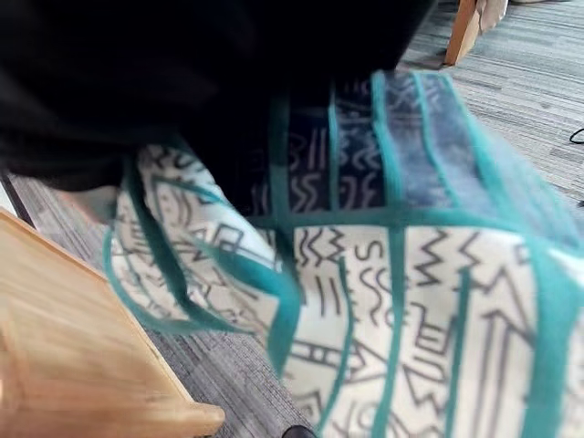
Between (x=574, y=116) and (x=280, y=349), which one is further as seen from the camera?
(x=574, y=116)

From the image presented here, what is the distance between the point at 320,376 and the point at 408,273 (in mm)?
29

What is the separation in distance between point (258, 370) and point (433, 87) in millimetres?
734

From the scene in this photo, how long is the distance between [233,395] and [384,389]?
0.720m

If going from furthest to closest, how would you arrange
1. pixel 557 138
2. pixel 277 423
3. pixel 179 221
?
pixel 557 138
pixel 277 423
pixel 179 221

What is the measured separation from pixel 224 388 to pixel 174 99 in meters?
0.744

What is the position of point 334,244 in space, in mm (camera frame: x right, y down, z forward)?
(11, 2, 65)

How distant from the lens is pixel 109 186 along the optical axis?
84 mm

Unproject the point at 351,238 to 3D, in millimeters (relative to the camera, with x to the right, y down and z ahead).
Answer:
(15, 1, 65)

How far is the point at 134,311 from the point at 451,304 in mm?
90

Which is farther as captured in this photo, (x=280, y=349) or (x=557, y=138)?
(x=557, y=138)

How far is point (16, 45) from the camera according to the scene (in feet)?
0.158

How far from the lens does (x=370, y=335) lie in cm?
6.2

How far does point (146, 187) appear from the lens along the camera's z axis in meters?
0.076

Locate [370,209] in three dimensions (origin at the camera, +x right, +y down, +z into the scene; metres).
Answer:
(0.020, -0.006, 0.066)

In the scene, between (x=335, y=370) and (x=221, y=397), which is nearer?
(x=335, y=370)

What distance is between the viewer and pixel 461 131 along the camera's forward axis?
0.226 feet

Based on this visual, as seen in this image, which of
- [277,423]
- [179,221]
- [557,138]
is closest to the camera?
[179,221]

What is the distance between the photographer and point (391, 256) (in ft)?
0.204

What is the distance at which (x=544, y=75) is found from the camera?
1258 mm

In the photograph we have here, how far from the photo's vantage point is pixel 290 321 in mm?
64

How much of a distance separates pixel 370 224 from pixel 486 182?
3.2 cm

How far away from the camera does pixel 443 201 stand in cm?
6.0
